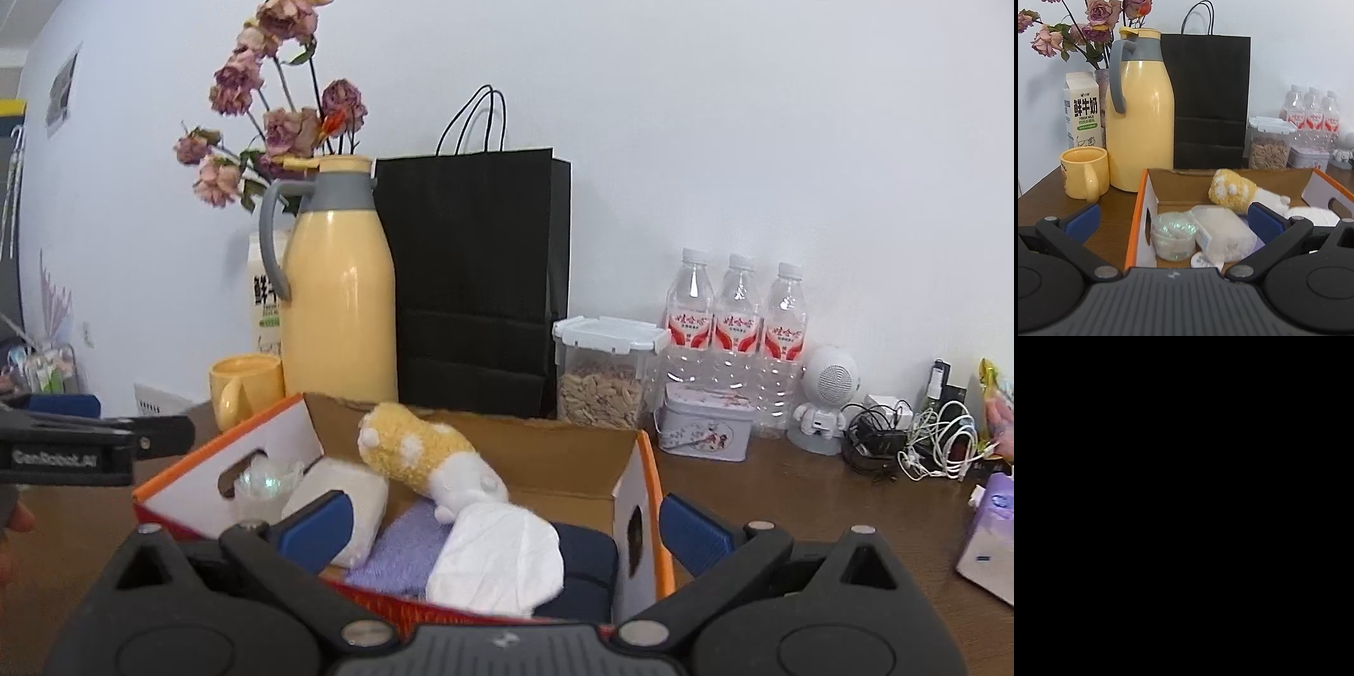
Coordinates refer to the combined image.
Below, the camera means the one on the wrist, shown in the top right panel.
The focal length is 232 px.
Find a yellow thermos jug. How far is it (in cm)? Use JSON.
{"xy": [1139, 120], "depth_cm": 40.5}
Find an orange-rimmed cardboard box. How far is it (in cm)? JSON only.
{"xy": [1139, 207], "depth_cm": 26.4}
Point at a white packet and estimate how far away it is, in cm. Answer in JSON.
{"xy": [1223, 231], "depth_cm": 26.3}
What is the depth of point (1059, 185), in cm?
45.0
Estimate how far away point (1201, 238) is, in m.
0.26
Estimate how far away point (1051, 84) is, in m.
0.66
